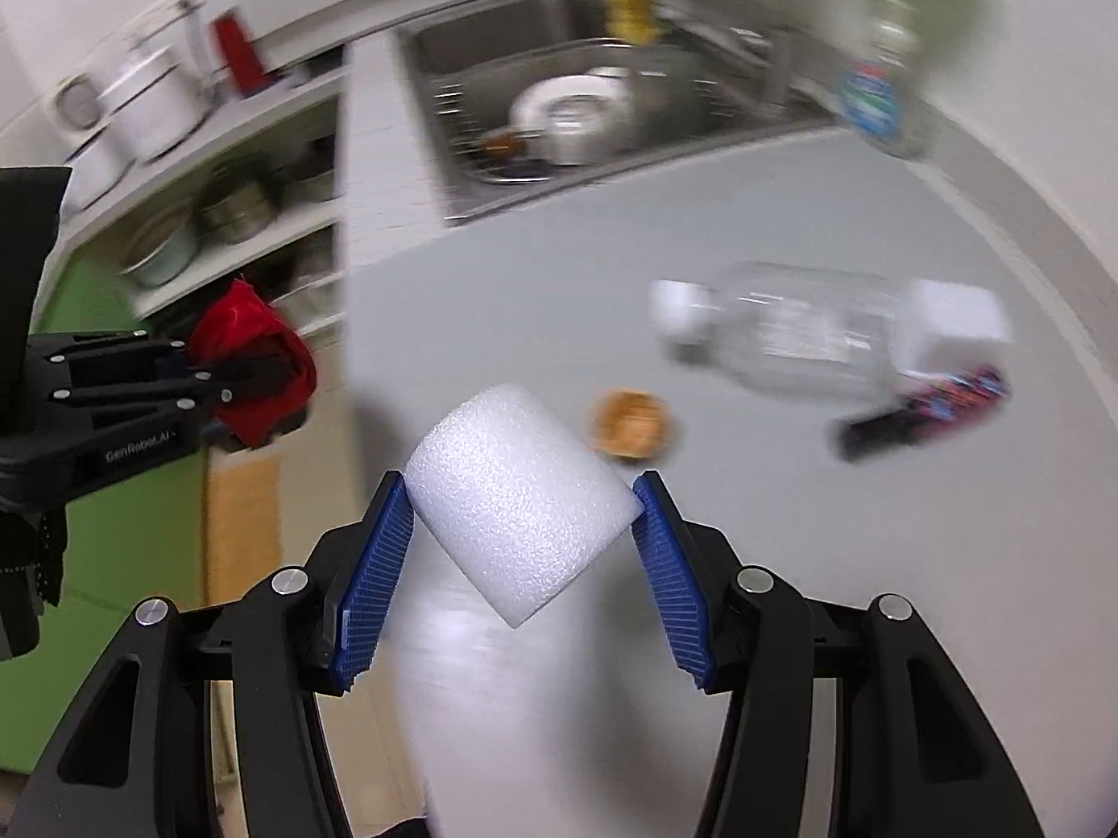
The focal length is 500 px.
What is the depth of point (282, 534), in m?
1.149
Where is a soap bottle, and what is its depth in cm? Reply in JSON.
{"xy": [878, 95], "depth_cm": 30.8}
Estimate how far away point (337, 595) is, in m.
0.072
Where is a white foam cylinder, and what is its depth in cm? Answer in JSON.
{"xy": [515, 498], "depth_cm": 10.3}
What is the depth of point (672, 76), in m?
0.395
